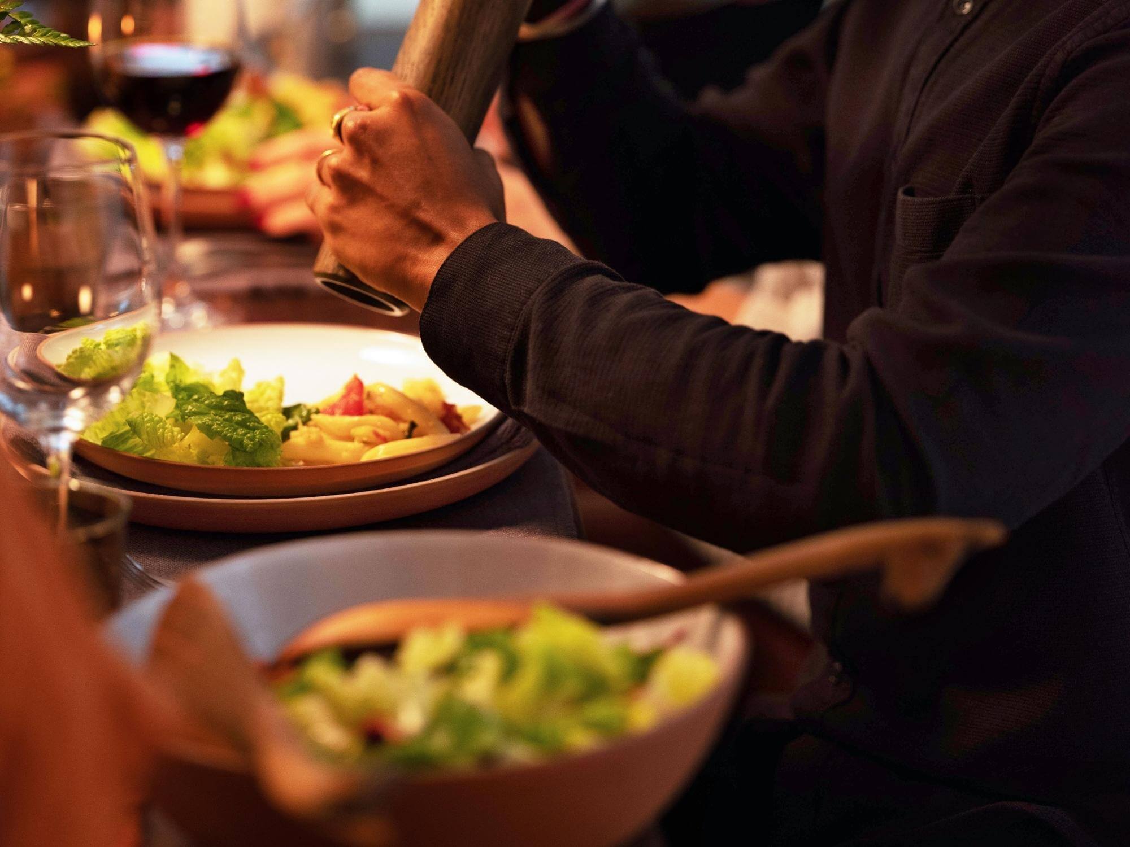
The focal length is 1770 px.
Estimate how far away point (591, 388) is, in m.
0.896
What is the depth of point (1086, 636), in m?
0.988
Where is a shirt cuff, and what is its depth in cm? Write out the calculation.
Location: (490, 302)
Endpoints: (445, 372), (531, 235)
Span in pixels = √((531 - 445)² + (372 - 235)²) = 162 px
Real span ≈ 8.5 cm
Depth = focal length · real span / span in pixels = 1770 · 8.5 / 162 = 92.9 cm
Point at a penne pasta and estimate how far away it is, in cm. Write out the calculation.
Location: (408, 446)
Endpoints: (361, 457), (459, 436)
Span in pixels = √((459 - 361)² + (457 - 436)²) = 100 px
Real span ≈ 5.3 cm
Depth = focal length · real span / span in pixels = 1770 · 5.3 / 100 = 93.8 cm
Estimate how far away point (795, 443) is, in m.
0.886
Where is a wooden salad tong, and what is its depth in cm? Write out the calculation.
Location: (809, 557)
Endpoints: (283, 647), (1001, 540)
Span in pixels = √((1001 - 283)² + (647 - 540)²) = 726 px
Real span ≈ 25.6 cm
Depth = focal length · real span / span in pixels = 1770 · 25.6 / 726 = 62.4 cm
